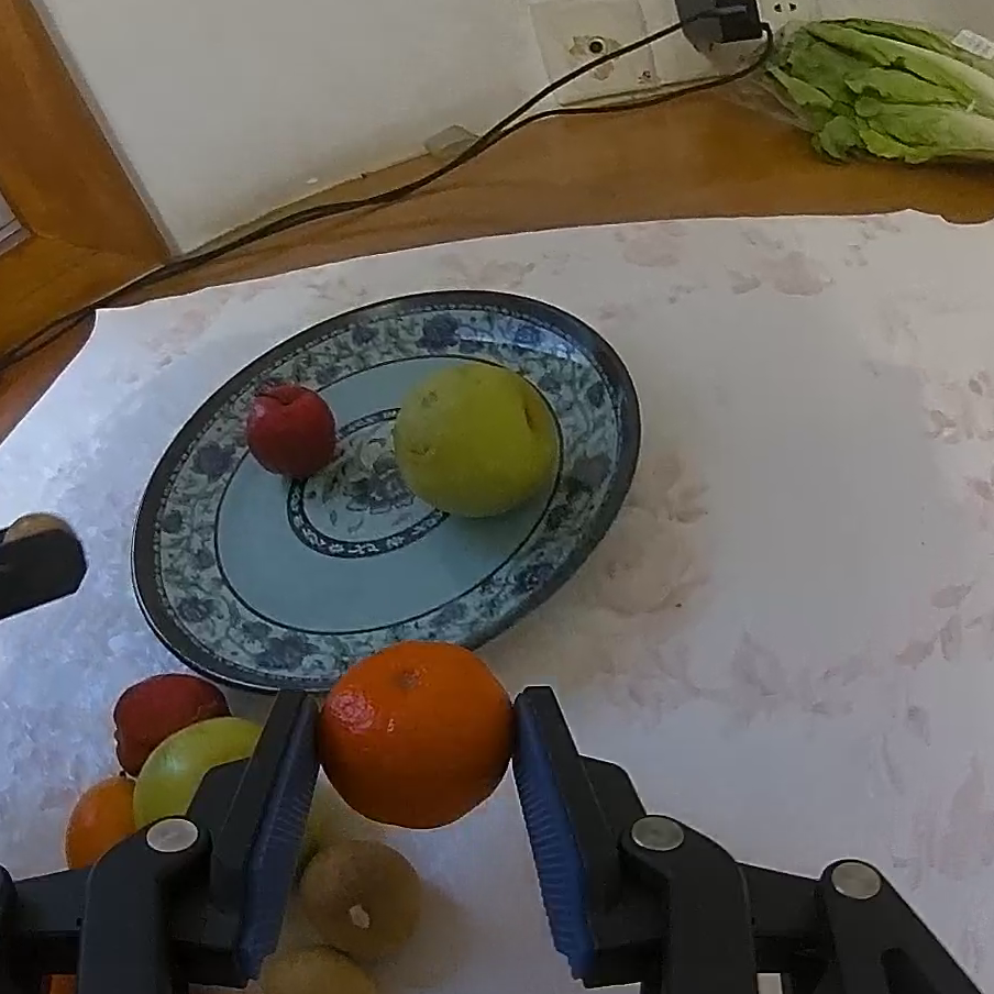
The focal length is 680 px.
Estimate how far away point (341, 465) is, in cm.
24.0
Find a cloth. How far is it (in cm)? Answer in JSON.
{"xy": [912, 620], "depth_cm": 13.9}
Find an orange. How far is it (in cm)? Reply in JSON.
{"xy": [415, 730], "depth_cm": 10.7}
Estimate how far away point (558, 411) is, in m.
0.220
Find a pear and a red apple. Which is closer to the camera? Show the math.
Pear: at (474, 442), depth ≈ 17.7 cm
Red apple: at (293, 430), depth ≈ 22.5 cm
Depths: 17.7 < 22.5
Answer: pear
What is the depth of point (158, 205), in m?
0.467
